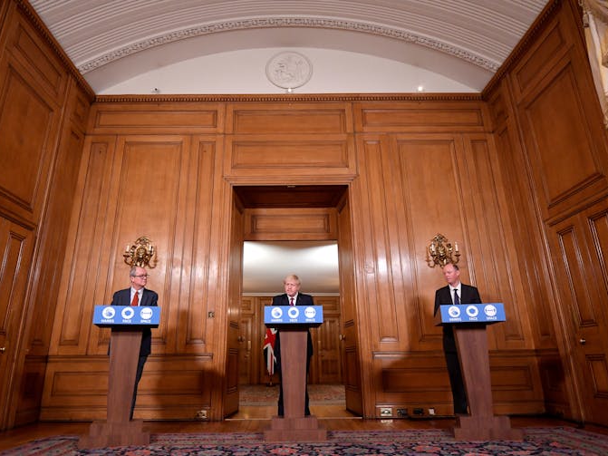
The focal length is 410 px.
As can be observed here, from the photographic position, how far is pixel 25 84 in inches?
160

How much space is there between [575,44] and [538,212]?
1621 millimetres

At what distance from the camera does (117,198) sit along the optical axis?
4912 mm

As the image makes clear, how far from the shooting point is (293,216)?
579 cm

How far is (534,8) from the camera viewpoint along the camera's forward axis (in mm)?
4380

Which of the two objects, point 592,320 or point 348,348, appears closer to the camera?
point 592,320

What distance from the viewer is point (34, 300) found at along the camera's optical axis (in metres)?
4.06

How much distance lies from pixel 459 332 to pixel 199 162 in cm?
350

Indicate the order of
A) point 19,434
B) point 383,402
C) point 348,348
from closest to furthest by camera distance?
point 19,434 → point 383,402 → point 348,348

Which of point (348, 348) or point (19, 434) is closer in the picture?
point (19, 434)

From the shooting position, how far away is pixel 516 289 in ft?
15.6

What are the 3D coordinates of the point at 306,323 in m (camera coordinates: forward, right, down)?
(3.11, 0.02, 0.72)

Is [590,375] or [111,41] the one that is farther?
[111,41]

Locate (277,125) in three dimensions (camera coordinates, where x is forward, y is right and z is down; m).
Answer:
(5.31, -0.34, -1.32)

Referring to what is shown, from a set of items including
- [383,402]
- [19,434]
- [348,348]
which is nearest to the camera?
[19,434]

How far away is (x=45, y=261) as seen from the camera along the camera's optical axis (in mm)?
4269

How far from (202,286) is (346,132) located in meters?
2.61

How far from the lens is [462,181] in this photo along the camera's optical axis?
5.14 m

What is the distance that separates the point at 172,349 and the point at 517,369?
371cm

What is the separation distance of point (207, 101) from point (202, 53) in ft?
2.45

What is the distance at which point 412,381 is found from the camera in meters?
4.42

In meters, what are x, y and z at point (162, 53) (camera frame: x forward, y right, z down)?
(5.37, -1.87, -2.30)

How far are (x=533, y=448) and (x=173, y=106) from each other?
5115mm
